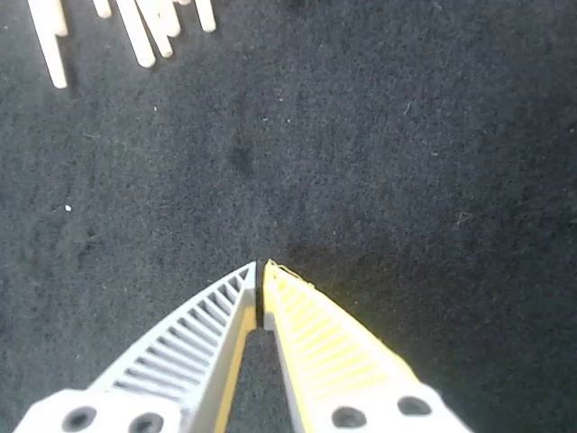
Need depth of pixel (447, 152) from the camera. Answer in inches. Somewhere near 5.7 in.
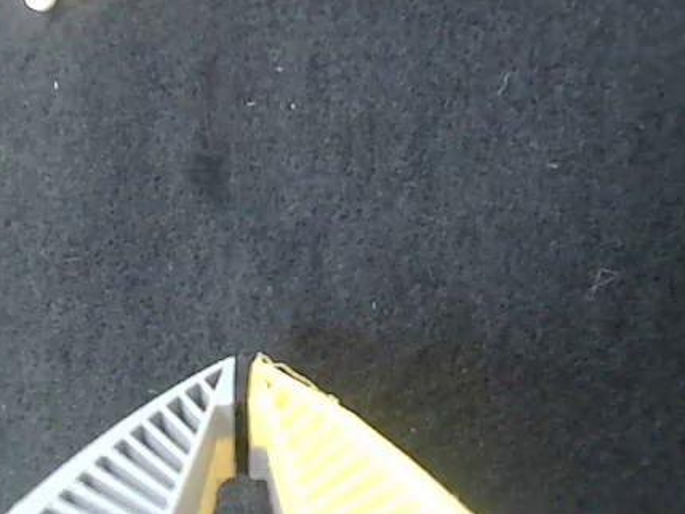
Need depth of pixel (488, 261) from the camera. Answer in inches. Somewhere near 6.0 in.
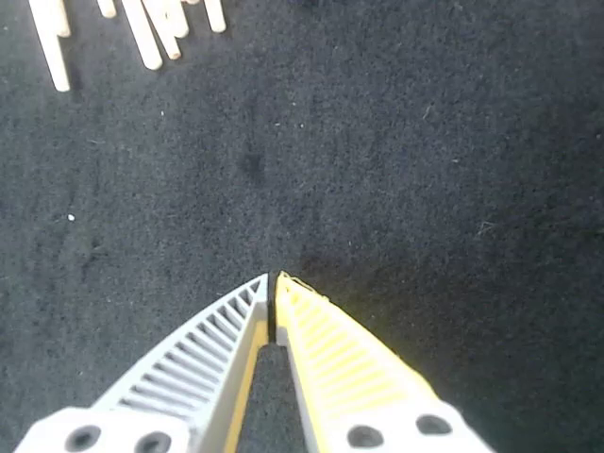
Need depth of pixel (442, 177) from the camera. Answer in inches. Somewhere near 5.8 in.
